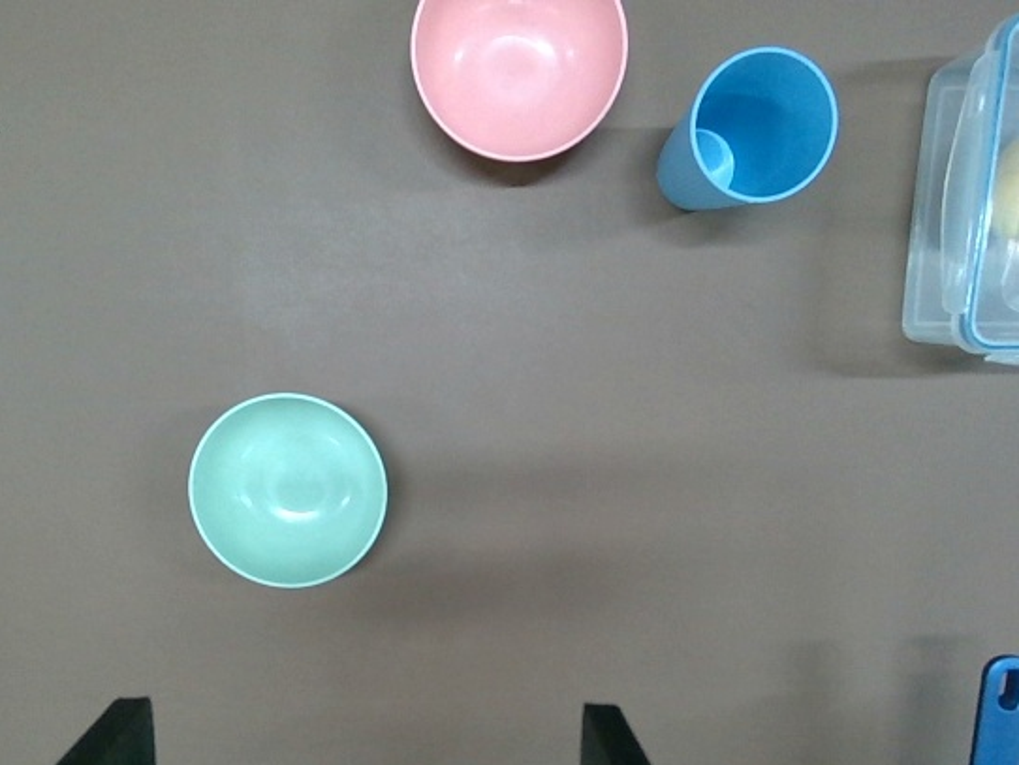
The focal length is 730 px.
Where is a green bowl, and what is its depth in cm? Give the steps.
Pixel: (286, 480)
Opposite edges: (188, 490), (386, 490)
Apparent size = 386 − 188 = 198 px
Actual size ≈ 13.6 cm
Distance = focal length × actual size / apparent size = 730 × 13.6 / 198 = 50.1 cm
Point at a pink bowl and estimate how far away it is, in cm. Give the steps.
Pixel: (519, 76)
Opposite edges: (416, 80), (621, 80)
Apparent size = 621 − 416 = 205 px
Actual size ≈ 12.8 cm
Distance = focal length × actual size / apparent size = 730 × 12.8 / 205 = 45.6 cm
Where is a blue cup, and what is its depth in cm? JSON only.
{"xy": [752, 140], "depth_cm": 47.2}
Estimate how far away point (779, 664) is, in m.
0.562
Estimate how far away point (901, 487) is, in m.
0.538
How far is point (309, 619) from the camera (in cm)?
56.2
